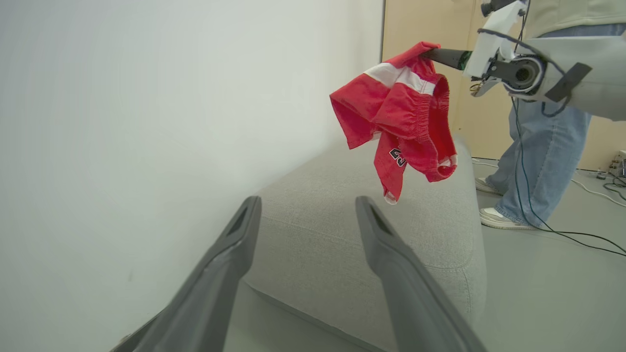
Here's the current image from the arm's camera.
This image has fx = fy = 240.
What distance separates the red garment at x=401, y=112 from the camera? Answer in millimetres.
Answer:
roughly 375mm
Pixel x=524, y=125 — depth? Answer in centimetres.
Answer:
roughly 95.2cm
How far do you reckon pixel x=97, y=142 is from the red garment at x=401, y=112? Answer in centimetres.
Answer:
roughly 62.8cm
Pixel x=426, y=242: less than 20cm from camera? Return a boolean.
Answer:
false
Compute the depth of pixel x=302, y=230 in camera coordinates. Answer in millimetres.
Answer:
roughly 533mm
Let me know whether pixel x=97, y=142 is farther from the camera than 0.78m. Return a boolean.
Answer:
false
